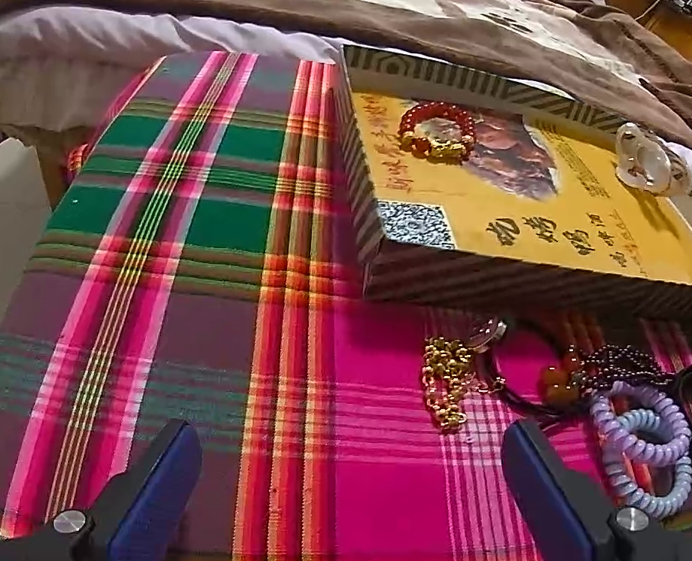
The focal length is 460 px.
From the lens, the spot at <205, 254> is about 20 cm away.
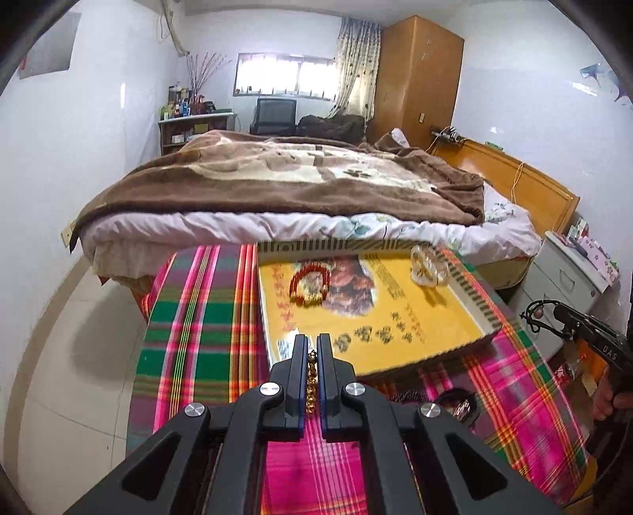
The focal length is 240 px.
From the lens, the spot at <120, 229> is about 46 cm away.
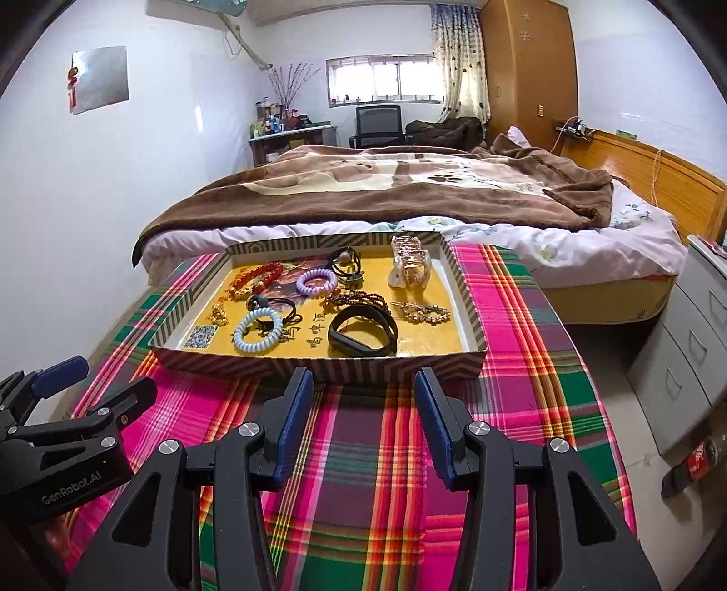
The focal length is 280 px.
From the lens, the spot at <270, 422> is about 8 cm away.
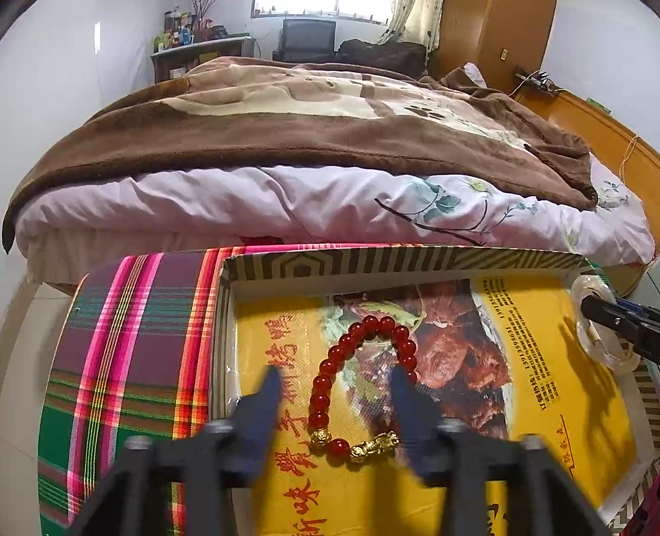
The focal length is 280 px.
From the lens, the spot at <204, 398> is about 13 cm away.
